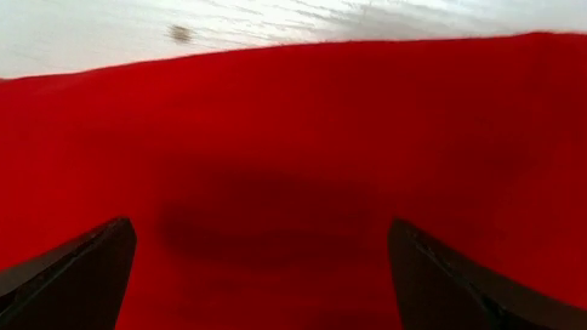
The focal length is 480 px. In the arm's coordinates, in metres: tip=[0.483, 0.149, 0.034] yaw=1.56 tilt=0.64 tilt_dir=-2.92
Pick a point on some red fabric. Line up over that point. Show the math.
Red fabric: pixel (260, 169)
Going straight down, the gripper lands at: (269, 213)
Offset right in the image ≈ -0.003 m
Offset up in the image ≈ 0.016 m
Image right, in the arm's axes = (cos(yaw), sin(yaw)) = (cos(1.56), sin(1.56)) = (0.011, 1.000)
Image up, in the arm's axes = (-sin(yaw), cos(yaw)) = (-1.000, 0.011)
Move = offset right × image right + offset up × image up = -0.003 × (0.011, 1.000) + 0.016 × (-1.000, 0.011) = (-0.016, -0.003) m
New position = tip + move = (0.483, 0.149) + (-0.016, -0.003) = (0.467, 0.146) m
Distance to move = √((-0.016)² + (-0.003)²) = 0.016 m
Lined up before moving (within 0.02 m)? 0.016 < 0.02, so yes
